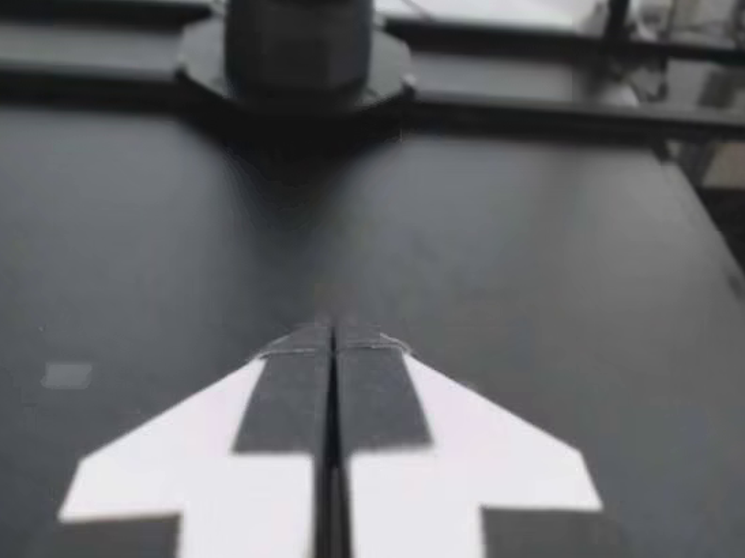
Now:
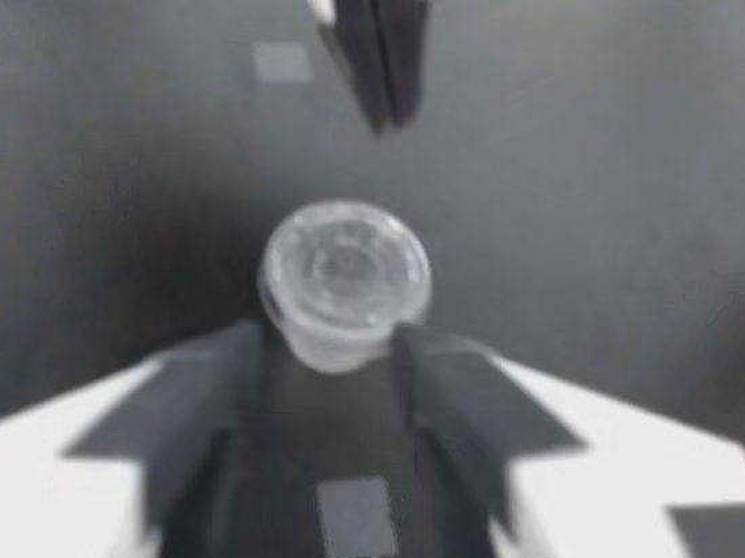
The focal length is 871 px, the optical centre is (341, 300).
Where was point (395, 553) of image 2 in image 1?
out of view
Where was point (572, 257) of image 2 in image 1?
[656, 531]
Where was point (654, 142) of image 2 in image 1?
[713, 458]
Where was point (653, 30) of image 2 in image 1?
[711, 384]
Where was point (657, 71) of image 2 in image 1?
[715, 412]
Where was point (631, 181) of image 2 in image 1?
[697, 484]
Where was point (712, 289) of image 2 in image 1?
out of view
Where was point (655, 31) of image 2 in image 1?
[713, 385]
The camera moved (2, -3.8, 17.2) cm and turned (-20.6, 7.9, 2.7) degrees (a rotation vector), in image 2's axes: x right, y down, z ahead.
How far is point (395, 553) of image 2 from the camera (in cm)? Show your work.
Same point in image 1: out of view, so can't triangulate
Depth ≈ 22.1 cm
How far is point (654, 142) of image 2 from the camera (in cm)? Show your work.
Same point in image 1: (713, 458)
Lens distortion: small
Without the rotation = (713, 458) rotated by (20.6, -7.9, -2.7) degrees = (578, 127)
Disparity in x = 578 − 654 = -76 px
Pixels from centre = 578 − 341 = 237 px
Depth = (focal length × move right − pixels from centre × move ahead) ÷ disparity = (871 × 2 − 237 × 17.2) ÷ (-76) = (1742 − 4076.4) ÷ (-76) = -2334.4 ÷ (-76) = 30.7 cm
